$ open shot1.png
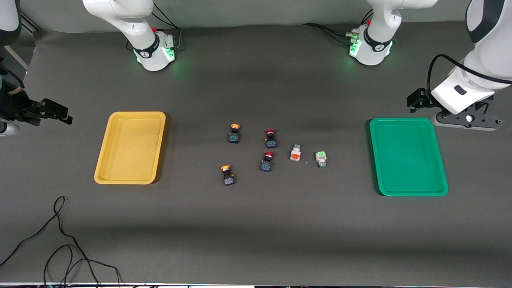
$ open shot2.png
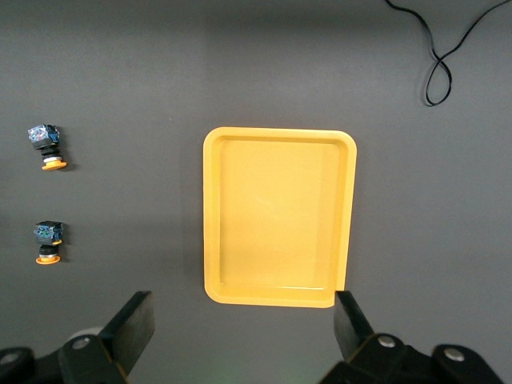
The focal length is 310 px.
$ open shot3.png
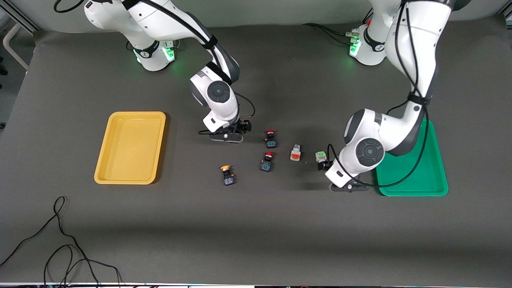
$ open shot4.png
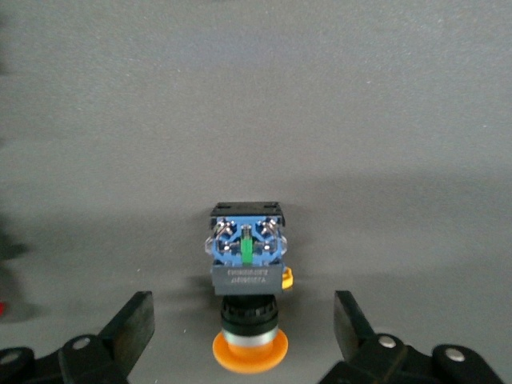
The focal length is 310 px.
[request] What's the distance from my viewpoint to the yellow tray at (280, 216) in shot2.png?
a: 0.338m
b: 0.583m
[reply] b
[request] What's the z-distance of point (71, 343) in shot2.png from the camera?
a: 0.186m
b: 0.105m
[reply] b
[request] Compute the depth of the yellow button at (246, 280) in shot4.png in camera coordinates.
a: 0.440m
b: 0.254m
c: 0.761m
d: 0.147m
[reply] d
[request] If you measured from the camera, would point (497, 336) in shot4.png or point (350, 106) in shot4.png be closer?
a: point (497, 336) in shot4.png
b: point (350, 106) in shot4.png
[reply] b
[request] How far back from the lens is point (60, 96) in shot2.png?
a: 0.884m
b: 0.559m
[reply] b
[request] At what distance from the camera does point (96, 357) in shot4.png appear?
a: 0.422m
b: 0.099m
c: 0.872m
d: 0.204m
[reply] b
